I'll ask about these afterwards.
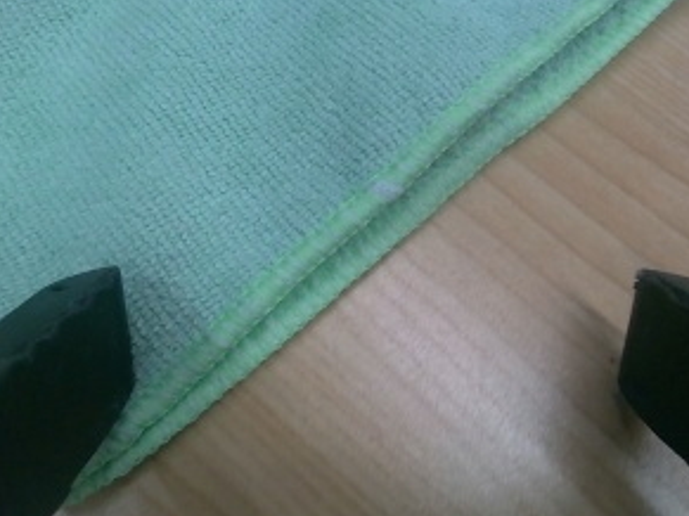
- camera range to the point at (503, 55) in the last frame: 11.8 centimeters
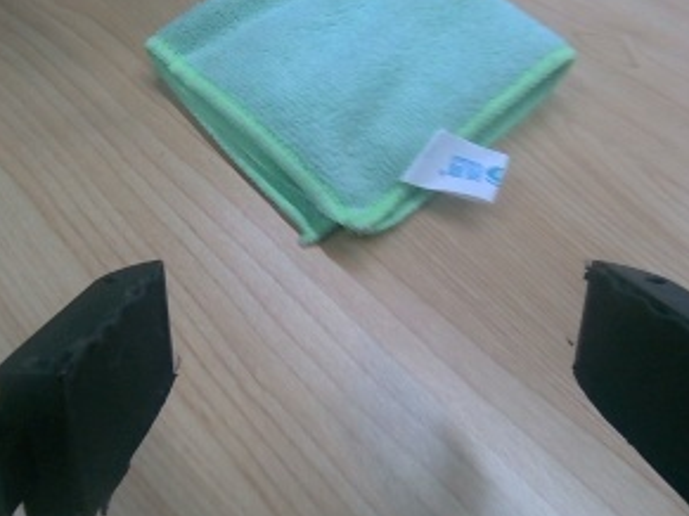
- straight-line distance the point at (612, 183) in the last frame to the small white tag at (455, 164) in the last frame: 6.2 centimeters
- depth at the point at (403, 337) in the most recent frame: 16.2 centimeters
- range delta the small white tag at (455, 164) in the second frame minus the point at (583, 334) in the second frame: 8.4 centimeters
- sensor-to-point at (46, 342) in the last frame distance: 6.8 centimeters
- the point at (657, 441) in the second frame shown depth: 8.1 centimeters
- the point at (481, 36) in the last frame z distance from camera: 20.3 centimeters
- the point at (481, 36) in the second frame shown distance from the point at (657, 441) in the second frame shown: 16.9 centimeters
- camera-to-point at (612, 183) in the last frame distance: 19.4 centimeters
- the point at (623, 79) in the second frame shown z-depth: 22.3 centimeters
